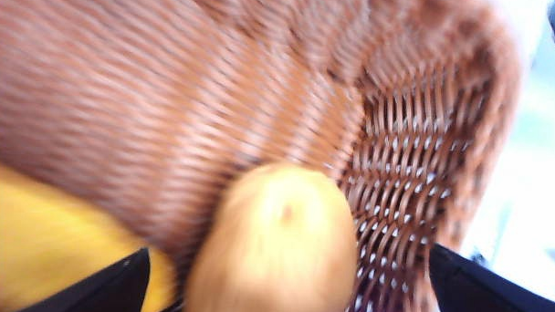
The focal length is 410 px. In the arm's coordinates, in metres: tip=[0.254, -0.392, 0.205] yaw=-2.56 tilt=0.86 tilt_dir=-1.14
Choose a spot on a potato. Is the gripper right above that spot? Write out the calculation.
Potato: pixel (270, 272)
Where the gripper would land: (269, 296)
Offset right in the image ≈ 0.000 m
Offset up in the image ≈ 0.011 m
Image right, in the arm's axes = (cos(yaw), sin(yaw)) = (cos(-2.56), sin(-2.56)) = (-0.836, -0.549)
Image up, in the arm's axes = (-sin(yaw), cos(yaw)) = (0.549, -0.836)
Move = offset right * image right + offset up * image up = 0.000 * (-0.836, -0.549) + 0.011 * (0.549, -0.836) = (0.006, -0.009) m
Target = tip + move = (0.254, -0.392) + (0.006, -0.009) = (0.260, -0.401) m
Distance to move = sqrt(0.006^2 + (-0.009)^2) = 0.011 m
Lined up (within 0.02 m)? 0.011 < 0.02, so yes
